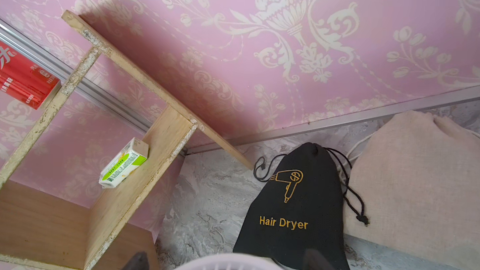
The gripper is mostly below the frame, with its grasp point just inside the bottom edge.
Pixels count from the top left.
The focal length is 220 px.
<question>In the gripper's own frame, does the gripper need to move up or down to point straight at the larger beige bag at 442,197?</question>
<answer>Down</answer>
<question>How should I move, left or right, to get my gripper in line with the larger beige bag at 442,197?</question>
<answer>right</answer>
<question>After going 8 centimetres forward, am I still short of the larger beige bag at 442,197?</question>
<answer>Yes</answer>
